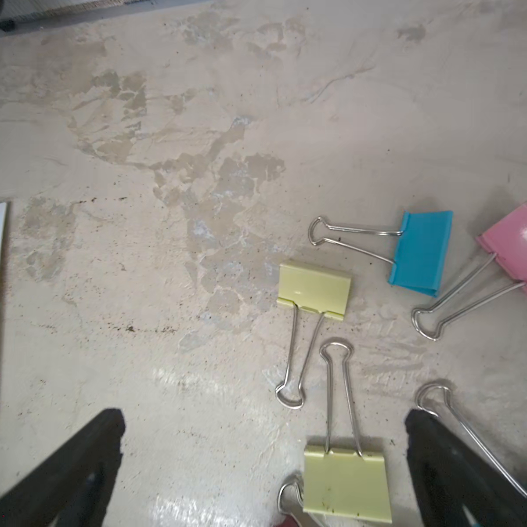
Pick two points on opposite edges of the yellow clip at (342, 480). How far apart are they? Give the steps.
True span: about 5.2 cm
Edge pixels: (301, 476), (388, 486)
Span in pixels = sqrt((388 - 301)^2 + (486 - 476)^2) = 88 px
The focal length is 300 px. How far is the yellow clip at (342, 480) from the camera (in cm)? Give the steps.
Distance from the camera = focal length * true span / span in pixels = 300 * 5.2 / 88 = 17.7 cm
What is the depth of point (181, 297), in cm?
25.4
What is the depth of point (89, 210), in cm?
29.9
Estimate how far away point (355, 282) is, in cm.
22.2
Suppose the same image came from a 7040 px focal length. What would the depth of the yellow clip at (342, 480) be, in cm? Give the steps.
Distance from the camera = focal length * true span / span in pixels = 7040 * 5.2 / 88 = 416.0 cm
